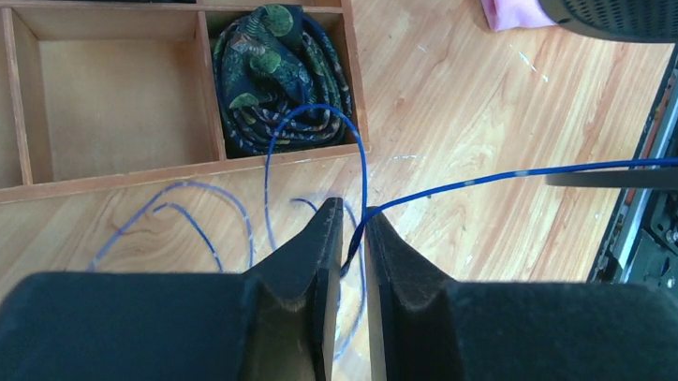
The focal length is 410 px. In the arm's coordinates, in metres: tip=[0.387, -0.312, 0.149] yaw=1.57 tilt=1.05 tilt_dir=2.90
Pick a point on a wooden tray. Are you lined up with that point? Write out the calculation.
Wooden tray: at (83, 105)
Where the gripper would land if it went straight down: (278, 210)
Offset right in the image ≈ -0.115 m
Offset up in the image ≈ 0.057 m
Image right, in the arm's axes = (cos(yaw), sin(yaw)) = (cos(1.57), sin(1.57)) = (0.001, 1.000)
Image up, in the arm's axes = (-sin(yaw), cos(yaw)) = (-1.000, 0.001)
Move = offset right × image right + offset up × image up = -0.115 × (0.001, 1.000) + 0.057 × (-1.000, 0.001) = (-0.057, -0.115) m
Goal = tip + move = (0.387, -0.312) + (-0.057, -0.115) = (0.330, -0.427) m
Length of the move = √((-0.057)² + (-0.115)²) = 0.128 m
Lined up (within 0.02 m)? 0.128 ≥ 0.02, so no
